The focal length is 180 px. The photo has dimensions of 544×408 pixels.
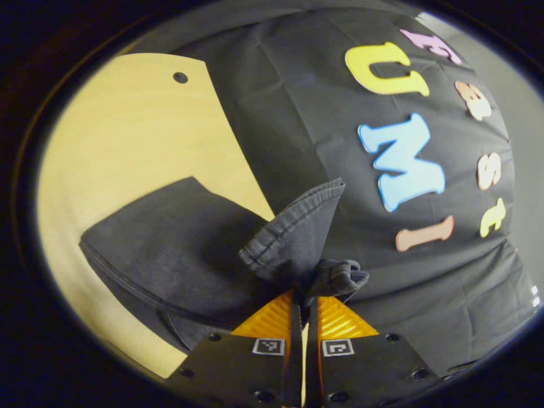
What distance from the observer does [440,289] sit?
17.91 inches

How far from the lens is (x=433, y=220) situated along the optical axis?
0.488 meters

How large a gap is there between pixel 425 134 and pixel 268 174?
51.2 cm

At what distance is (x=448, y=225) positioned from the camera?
0.473 meters

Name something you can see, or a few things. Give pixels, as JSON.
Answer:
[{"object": "wooden table", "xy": [131, 142]}, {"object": "dark jeans", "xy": [182, 250]}]

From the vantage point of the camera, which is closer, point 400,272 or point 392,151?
point 392,151

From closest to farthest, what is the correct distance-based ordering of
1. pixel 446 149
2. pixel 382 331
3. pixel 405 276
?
pixel 446 149
pixel 382 331
pixel 405 276

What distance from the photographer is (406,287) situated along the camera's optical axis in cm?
54.0

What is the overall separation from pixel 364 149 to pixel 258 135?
0.307 meters

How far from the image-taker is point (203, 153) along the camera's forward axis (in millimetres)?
276

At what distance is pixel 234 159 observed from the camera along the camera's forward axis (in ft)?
1.193

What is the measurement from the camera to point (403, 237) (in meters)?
0.545

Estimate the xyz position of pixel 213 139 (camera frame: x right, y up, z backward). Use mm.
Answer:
(-110, 130, -297)

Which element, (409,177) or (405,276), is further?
(405,276)

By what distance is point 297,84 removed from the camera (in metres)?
0.390

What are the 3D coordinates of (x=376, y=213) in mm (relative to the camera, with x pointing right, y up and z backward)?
(353, -36, -541)

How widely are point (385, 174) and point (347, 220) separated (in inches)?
8.84

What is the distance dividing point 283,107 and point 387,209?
0.498 metres
